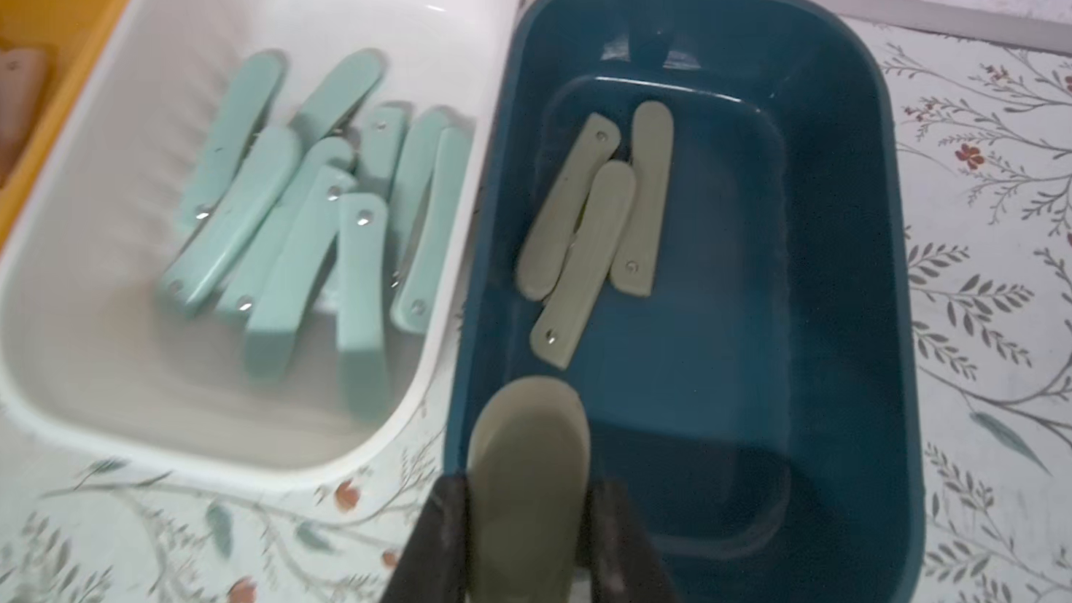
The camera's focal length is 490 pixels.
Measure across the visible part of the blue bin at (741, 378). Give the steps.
True size ≈ 16.5 cm
Edge pixels: (469, 286), (910, 349)
Apparent size = √((910 - 469)² + (349 - 286)²) = 445 px
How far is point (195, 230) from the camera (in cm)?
23.9
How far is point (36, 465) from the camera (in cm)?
22.1
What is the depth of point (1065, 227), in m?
0.27
